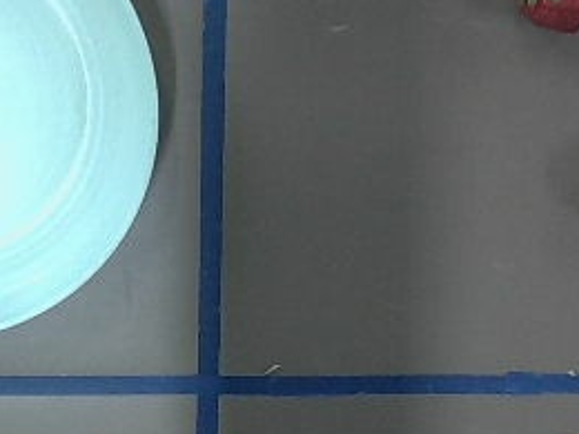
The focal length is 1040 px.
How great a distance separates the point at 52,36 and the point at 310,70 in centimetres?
10.8

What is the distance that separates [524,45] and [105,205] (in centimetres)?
18.6

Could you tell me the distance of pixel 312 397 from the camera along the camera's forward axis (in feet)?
1.61

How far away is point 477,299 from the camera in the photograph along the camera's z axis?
48.4 centimetres

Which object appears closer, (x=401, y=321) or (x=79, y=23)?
(x=79, y=23)

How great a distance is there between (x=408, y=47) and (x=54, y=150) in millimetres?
154

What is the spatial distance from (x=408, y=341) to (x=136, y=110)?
6.56 inches

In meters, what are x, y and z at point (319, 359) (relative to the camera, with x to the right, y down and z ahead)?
(0.013, 0.065, 0.484)

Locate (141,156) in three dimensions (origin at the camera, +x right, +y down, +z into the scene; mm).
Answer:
(-61, -25, 424)

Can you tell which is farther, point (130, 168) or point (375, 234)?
point (375, 234)

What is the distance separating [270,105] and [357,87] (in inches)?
1.46

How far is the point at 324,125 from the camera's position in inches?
17.68

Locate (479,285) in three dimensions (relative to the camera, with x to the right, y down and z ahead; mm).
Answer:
(84, 31, 482)

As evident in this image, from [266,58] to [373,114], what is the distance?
0.170ft

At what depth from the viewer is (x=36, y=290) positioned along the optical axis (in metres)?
0.44

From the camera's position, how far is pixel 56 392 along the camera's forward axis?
0.47m

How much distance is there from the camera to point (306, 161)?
0.45 m

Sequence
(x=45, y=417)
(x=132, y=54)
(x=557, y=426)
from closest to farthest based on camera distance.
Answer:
1. (x=132, y=54)
2. (x=45, y=417)
3. (x=557, y=426)

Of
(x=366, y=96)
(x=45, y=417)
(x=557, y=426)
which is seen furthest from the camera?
(x=557, y=426)

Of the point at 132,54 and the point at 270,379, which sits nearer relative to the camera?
the point at 132,54

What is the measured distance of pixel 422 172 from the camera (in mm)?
461

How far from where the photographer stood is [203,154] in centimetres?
44.6

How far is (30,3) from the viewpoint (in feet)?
1.35
